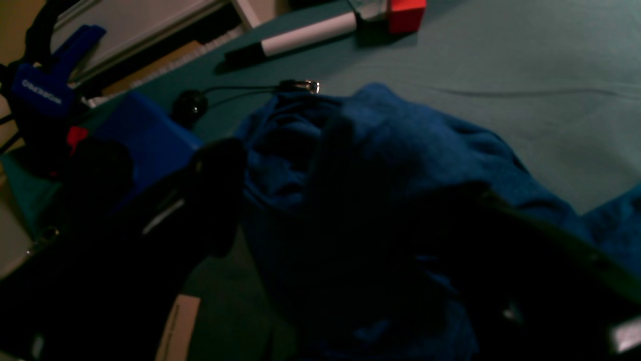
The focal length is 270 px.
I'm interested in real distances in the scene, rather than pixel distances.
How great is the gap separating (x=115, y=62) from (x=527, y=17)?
0.448m

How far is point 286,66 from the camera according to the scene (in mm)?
290

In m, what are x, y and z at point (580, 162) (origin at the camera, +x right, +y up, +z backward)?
(0.212, 0.018, -0.223)

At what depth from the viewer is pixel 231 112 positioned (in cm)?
28.5

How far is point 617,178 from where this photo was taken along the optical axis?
216mm

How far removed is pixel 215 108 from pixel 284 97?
8.5cm

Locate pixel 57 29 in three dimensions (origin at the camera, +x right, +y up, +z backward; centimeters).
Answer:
(-31.4, 18.0, -31.1)

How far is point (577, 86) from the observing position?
0.785ft

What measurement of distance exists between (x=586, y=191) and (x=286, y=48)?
302 millimetres

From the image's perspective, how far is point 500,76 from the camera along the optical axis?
253mm

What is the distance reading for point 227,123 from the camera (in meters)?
0.282

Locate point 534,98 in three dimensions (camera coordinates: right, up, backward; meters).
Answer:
(0.187, 0.077, -0.243)

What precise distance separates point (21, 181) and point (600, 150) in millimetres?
550

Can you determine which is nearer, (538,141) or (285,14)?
(538,141)

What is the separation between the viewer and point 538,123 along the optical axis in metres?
0.237

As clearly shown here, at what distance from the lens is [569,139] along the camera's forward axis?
0.229 meters

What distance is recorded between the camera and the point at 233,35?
318 millimetres

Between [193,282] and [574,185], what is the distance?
33.6 cm

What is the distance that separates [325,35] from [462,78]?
0.475 ft
